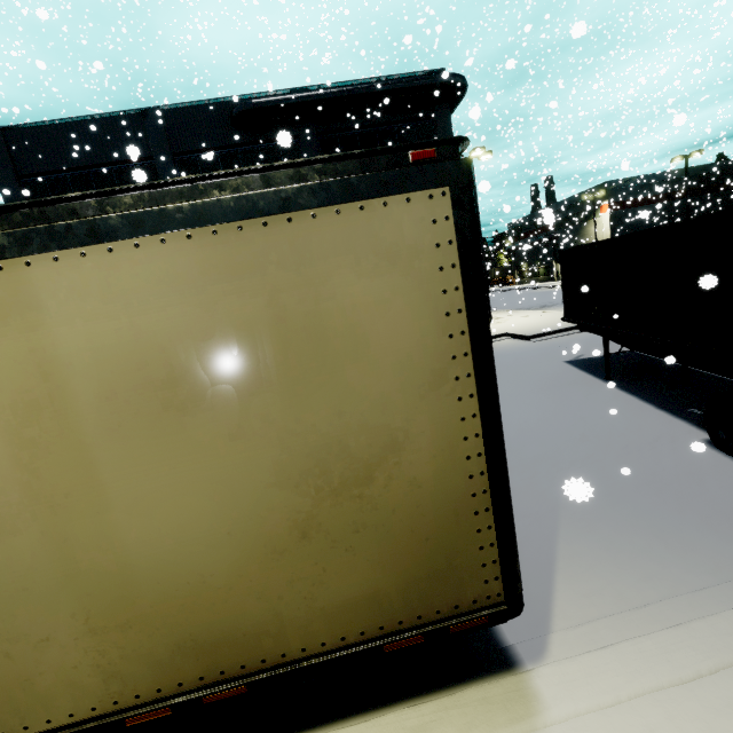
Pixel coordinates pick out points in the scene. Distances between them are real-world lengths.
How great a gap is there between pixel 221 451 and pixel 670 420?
8.27m

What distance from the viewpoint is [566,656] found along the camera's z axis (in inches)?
122

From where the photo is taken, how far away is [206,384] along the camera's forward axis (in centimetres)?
187

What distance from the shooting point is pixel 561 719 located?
2525 mm

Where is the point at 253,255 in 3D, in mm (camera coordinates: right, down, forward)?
(-553, -542, 1798)

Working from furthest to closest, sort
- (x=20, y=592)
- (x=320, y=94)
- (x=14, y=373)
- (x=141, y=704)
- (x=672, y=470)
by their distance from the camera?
(x=320, y=94) > (x=672, y=470) > (x=141, y=704) > (x=20, y=592) > (x=14, y=373)

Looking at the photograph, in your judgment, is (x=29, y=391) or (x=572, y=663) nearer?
(x=29, y=391)

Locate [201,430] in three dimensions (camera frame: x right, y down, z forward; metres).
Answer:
(-0.86, 0.33, 1.90)

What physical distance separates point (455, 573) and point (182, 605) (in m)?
1.58

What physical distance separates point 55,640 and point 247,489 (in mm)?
1325

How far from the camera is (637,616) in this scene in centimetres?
333

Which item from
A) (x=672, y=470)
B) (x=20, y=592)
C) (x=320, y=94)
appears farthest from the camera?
(x=320, y=94)

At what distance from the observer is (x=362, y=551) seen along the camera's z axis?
214 cm

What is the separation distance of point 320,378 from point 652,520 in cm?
498

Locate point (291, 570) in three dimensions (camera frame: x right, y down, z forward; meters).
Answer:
(-0.43, 1.17, 2.10)

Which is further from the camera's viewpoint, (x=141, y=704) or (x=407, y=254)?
(x=141, y=704)

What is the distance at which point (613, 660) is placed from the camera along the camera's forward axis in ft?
9.21

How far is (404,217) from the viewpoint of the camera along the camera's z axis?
1861 mm

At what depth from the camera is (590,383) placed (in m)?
9.83

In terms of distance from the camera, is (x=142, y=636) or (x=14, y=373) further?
(x=142, y=636)

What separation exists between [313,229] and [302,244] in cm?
9

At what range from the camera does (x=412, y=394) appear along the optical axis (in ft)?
6.63

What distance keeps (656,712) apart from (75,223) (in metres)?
4.51
